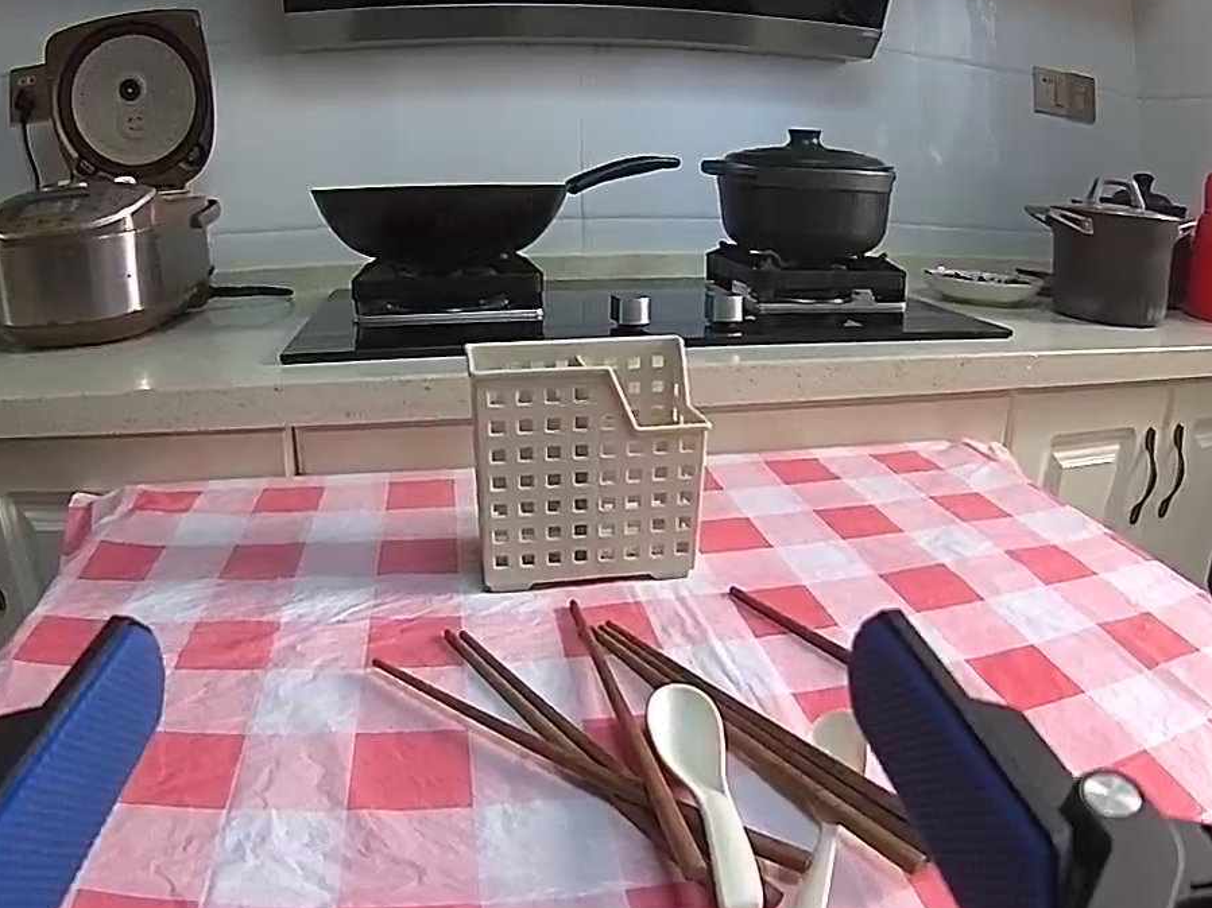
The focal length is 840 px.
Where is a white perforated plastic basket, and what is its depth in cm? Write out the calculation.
Pixel: (587, 482)
Edges: (474, 469), (707, 453)
Span in pixels = √((707 - 474)² + (469 - 453)²) = 234 px
Real span ≈ 14.5 cm
Depth = focal length · real span / span in pixels = 840 · 14.5 / 234 = 52.1 cm
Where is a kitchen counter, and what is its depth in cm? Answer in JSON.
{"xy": [108, 381], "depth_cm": 72.1}
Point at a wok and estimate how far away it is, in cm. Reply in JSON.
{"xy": [432, 220], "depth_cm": 88.3}
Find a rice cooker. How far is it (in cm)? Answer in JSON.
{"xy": [95, 260], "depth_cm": 85.6}
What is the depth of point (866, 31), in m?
1.13
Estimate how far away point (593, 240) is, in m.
1.29
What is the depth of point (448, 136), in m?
1.23
